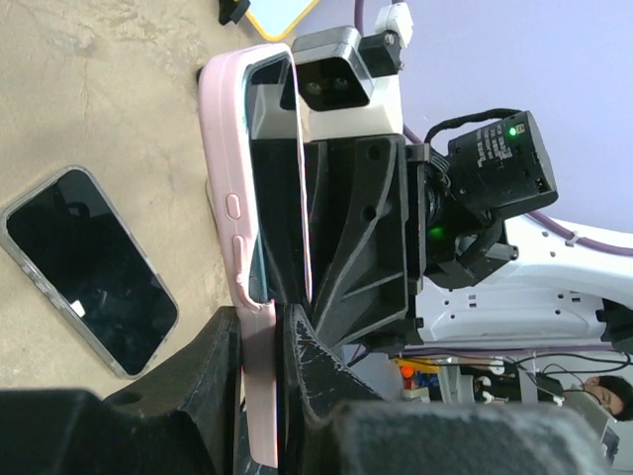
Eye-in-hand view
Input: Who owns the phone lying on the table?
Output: I can't tell who owns it from this photo.
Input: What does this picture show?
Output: It shows black gripper jaws around a pink phone case above a beige surface, with a phone lying nearby and a robot arm behind.
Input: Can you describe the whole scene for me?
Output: A pink phone case is held upright in the middle of the view, with a dark-screened phone lying on a beige tabletop to its left. Behind the case is a robot arm with a black gripper and a small green light. Further back there are cables, white equipment and part of a person at the lower right edge.
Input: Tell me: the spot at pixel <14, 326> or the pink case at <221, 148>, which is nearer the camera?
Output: The pink case at <221, 148>.
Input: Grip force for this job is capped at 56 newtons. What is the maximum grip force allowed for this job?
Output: The grip force is limited to 56 newtons.
